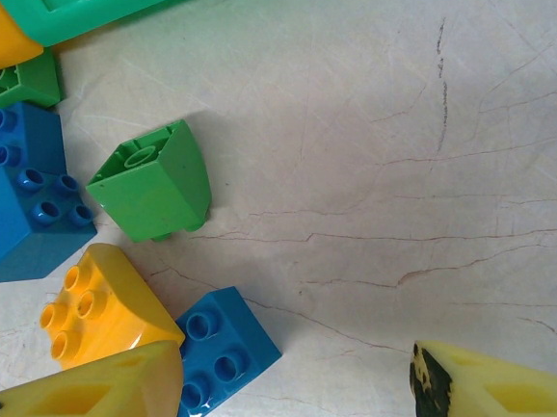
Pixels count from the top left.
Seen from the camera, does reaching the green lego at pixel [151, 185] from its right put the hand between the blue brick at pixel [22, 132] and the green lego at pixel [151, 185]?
no
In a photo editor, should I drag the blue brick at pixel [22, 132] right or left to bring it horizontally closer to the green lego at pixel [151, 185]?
right
